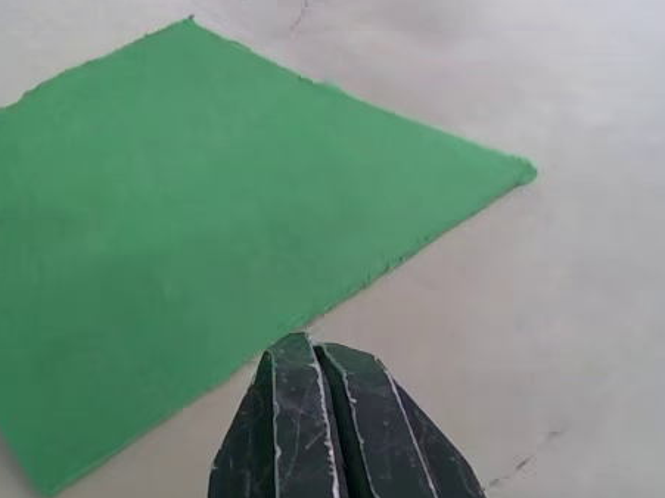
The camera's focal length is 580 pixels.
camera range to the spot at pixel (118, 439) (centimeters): 10.6
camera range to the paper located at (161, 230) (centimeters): 13.8
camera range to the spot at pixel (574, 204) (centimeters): 16.5
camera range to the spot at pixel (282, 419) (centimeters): 6.6
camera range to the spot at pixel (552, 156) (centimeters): 17.4
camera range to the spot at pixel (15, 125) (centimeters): 15.5
